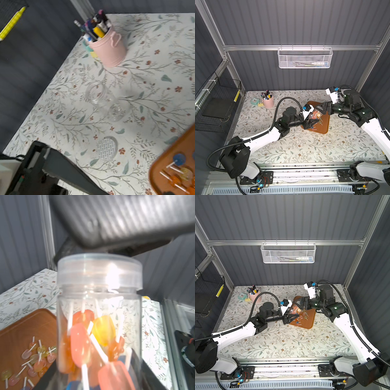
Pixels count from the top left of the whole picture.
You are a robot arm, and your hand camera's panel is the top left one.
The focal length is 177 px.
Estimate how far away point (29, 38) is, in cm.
72.0
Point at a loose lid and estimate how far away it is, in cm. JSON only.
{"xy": [106, 148], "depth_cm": 46.4}
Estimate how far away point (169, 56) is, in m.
0.500
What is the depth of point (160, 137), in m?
0.411
